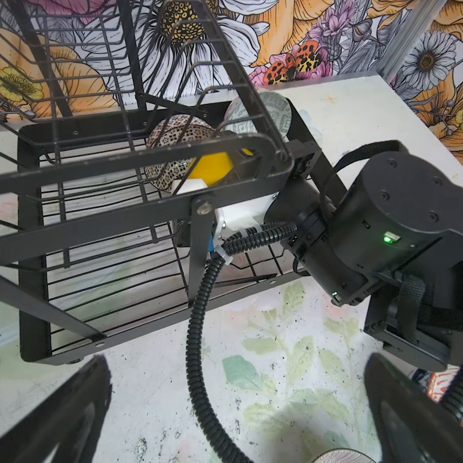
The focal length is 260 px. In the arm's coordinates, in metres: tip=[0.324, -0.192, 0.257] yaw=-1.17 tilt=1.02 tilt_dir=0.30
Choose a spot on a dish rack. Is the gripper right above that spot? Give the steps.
Dish rack: pixel (115, 290)
Where the gripper would land: (202, 387)
Offset right in the picture ≈ -0.115 m
Offset up in the picture ≈ 0.100 m
Picture right, in the arm's axes = (cos(yaw), sin(yaw)) = (cos(-1.17), sin(-1.17)) = (0.390, -0.921)
Picture up, in the arm's axes = (-sin(yaw), cos(yaw)) = (0.921, 0.390)
Move = offset right × picture right + offset up × picture up = -0.115 × (0.390, -0.921) + 0.100 × (0.921, 0.390) = (0.047, 0.145) m
Goal = tip + move = (0.324, -0.192) + (0.047, 0.145) = (0.371, -0.047) m
Length of the move = √(0.047² + 0.145²) = 0.152 m
Lined up (within 0.02 m)? 0.152 ≥ 0.02, so no
